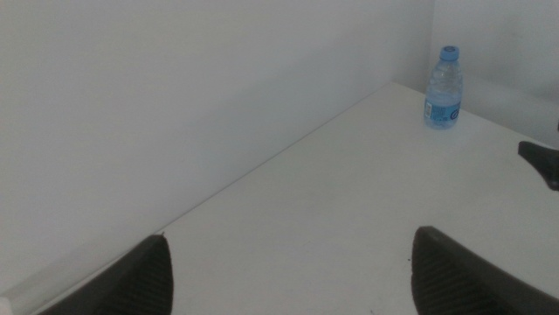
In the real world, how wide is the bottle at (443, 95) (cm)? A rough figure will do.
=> about 6 cm
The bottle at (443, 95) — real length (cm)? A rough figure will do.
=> about 17 cm
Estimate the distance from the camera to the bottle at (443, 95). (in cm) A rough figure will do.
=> about 75 cm
